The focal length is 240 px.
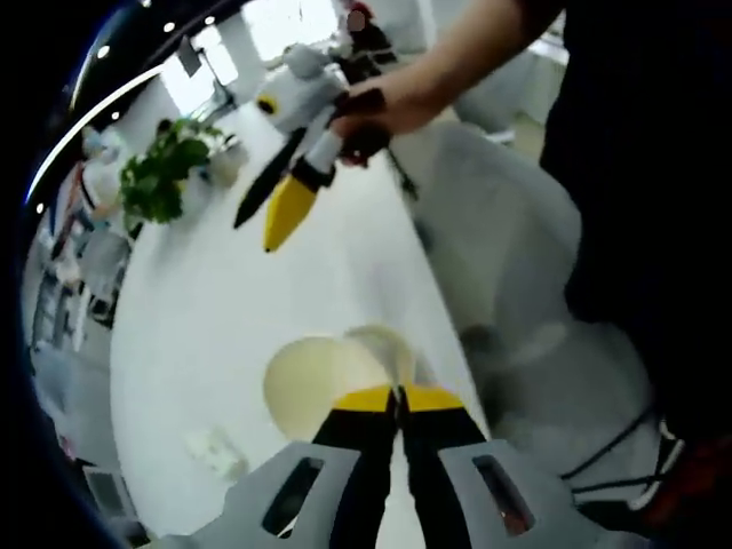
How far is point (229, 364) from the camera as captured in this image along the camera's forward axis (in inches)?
12.22

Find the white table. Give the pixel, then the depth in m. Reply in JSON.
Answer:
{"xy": [229, 309], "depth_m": 0.357}

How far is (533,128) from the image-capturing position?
129.3 cm

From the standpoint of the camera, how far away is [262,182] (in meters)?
0.23

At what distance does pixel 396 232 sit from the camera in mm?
359

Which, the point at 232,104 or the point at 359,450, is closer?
the point at 359,450

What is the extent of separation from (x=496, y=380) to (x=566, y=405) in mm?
95

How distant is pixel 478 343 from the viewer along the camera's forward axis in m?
0.27

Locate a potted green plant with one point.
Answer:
(166,172)

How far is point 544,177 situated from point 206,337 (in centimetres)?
54.8

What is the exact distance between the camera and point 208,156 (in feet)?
1.55

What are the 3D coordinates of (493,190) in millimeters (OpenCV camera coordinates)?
(113, -100, 239)

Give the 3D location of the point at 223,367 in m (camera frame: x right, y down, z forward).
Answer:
(-0.272, 0.140, 0.309)

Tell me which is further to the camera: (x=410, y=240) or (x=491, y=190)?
(x=410, y=240)

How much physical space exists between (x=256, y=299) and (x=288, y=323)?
8.4 centimetres

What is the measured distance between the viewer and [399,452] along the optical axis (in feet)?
0.74

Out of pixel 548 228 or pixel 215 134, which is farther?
pixel 215 134

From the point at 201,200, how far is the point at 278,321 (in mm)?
561

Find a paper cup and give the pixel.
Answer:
[311,384]

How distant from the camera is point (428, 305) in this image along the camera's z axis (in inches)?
11.83
